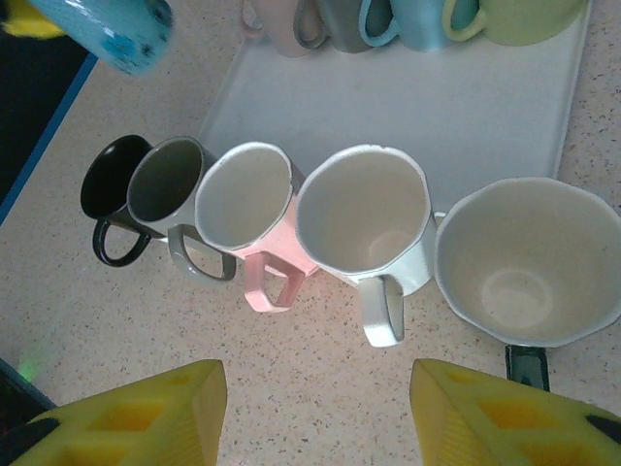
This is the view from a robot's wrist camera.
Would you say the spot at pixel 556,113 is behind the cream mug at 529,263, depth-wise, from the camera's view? yes
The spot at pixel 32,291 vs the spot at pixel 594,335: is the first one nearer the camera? no
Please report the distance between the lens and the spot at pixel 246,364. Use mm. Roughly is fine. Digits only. 341
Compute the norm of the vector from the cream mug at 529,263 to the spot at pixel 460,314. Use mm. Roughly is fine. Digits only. 112
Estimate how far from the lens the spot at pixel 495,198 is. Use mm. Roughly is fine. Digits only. 195
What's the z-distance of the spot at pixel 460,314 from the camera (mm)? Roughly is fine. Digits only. 178
